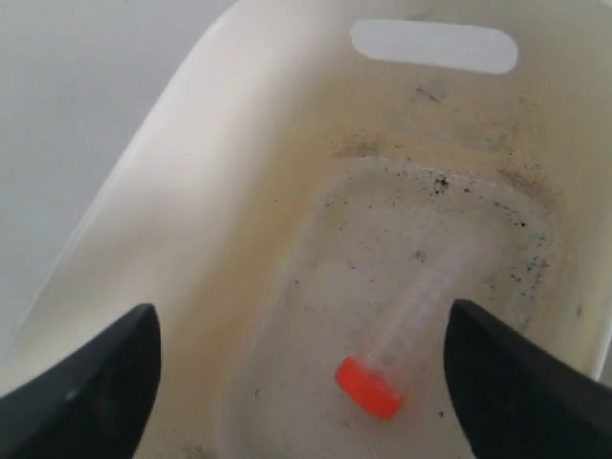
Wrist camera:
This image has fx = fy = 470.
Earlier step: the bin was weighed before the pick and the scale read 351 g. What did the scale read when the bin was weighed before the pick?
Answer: The scale read 351 g.
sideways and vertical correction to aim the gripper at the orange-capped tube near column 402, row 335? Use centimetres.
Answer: 5.6 centimeters right, 8.5 centimeters down
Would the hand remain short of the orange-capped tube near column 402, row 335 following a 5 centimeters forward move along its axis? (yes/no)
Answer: Yes
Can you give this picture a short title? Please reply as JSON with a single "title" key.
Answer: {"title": "Capped Tube in a Smudged Plastic Bin"}
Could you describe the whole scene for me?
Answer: A pale, off-white plastic bin with a cut-out handle hole sits on a grey surface, and its inside is marked with dark specks and smudges. A translucent tube with a bright red-orange cap lies on the bottom of the bin. Two dark, blurry gripper fingers reach in from the lower edge of the view.
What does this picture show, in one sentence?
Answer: It shows a gripper's view into a dirty, cream-coloured plastic container holding a clear tube with a red-orange cap.
